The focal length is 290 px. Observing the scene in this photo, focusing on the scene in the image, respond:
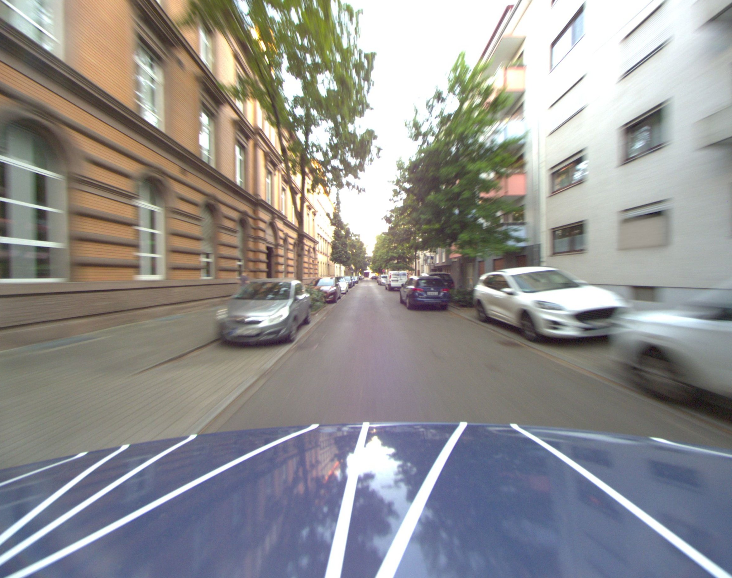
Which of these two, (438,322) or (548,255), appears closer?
(438,322)

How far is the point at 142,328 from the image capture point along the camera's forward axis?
26.4 feet

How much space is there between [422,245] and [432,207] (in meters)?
2.02

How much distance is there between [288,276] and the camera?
79.0 ft

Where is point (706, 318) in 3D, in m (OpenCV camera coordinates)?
(3.41, 0.29, 2.88)

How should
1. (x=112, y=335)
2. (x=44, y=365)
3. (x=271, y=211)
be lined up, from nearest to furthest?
(x=44, y=365) → (x=112, y=335) → (x=271, y=211)

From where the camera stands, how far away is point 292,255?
82.9 feet

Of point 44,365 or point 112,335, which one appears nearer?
point 44,365

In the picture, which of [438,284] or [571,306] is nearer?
[571,306]

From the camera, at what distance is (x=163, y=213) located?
9.56 metres

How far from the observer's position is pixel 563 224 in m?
12.2

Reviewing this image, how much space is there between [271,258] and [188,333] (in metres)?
13.3

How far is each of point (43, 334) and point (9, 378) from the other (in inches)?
74.8

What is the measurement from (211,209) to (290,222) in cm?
1284

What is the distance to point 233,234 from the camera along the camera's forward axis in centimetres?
1419

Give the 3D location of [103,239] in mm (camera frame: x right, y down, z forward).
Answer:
(-6553, -1244, 7197)

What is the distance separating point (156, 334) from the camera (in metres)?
7.51

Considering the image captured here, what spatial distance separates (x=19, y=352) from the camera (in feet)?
17.9

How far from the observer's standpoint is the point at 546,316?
5.93 meters

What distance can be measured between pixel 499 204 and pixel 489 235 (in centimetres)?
144

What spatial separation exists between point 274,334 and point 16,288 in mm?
5133

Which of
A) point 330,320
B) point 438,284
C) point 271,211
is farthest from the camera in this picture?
point 271,211

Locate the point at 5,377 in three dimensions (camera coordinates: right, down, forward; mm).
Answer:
(-5459, 1331, 4437)
